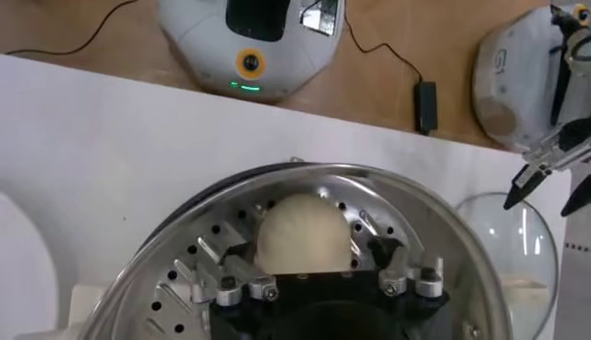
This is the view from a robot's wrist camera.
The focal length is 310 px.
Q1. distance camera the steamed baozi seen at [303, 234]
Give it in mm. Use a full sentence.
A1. In camera coordinates, the steamed baozi seen at [303, 234] has a depth of 206 millimeters.

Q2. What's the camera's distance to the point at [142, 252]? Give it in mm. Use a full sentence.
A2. In camera coordinates, the point at [142, 252] has a depth of 179 millimeters.

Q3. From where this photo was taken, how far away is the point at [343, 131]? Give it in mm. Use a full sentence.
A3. By my estimate, the point at [343, 131] is 418 millimeters from the camera.

